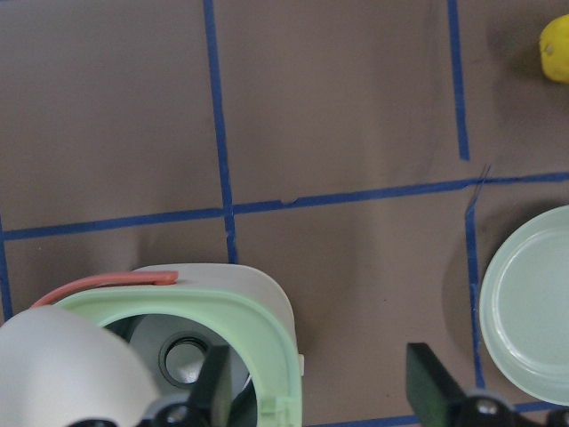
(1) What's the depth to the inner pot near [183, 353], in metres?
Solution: Roughly 0.385 m
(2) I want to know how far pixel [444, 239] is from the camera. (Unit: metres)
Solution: Roughly 0.422 m
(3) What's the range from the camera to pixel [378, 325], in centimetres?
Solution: Roughly 42.6 cm
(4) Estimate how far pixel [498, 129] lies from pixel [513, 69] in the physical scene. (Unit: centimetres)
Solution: Roughly 6.1 cm
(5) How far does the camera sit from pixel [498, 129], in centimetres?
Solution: Roughly 41.6 cm
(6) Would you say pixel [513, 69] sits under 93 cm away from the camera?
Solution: Yep
